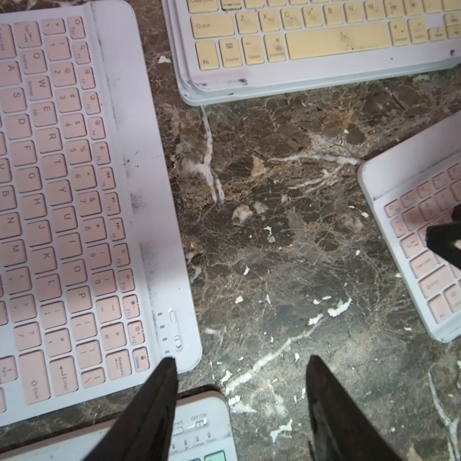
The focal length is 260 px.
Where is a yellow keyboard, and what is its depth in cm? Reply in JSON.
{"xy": [236, 40], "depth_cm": 18.5}
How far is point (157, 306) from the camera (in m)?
0.18
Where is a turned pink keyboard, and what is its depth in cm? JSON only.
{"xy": [21, 122], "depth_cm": 17.0}
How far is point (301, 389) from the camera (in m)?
0.19
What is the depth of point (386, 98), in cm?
21.5
